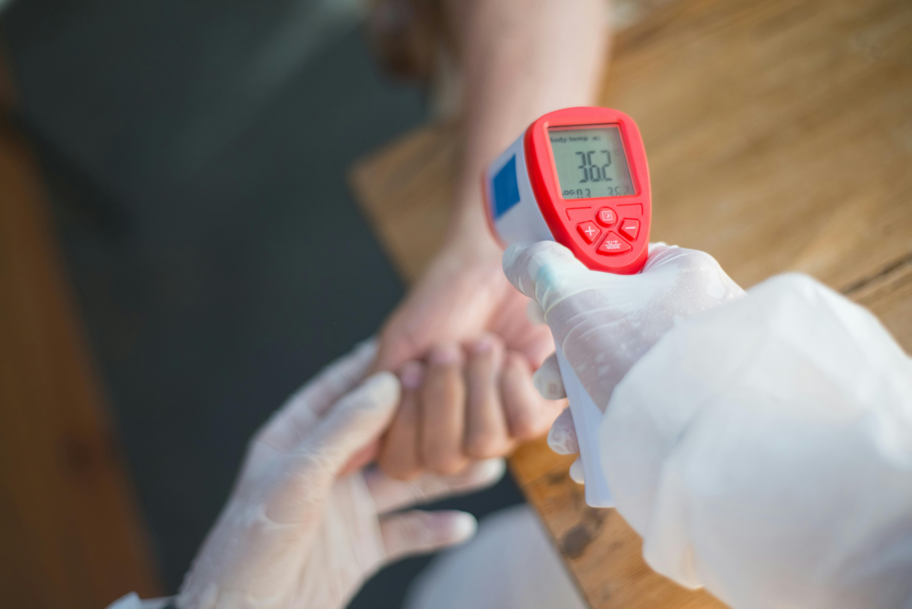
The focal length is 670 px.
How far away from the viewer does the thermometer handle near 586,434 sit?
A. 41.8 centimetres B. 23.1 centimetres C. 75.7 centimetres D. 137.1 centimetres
B

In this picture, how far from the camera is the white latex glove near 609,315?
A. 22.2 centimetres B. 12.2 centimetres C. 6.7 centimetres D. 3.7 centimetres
A

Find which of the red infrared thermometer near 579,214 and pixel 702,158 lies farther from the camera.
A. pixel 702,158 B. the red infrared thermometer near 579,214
A

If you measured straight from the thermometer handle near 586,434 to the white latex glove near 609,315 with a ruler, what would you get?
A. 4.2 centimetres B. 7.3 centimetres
A

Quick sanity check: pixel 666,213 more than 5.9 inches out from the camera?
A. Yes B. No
A

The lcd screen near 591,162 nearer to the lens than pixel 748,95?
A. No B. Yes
B

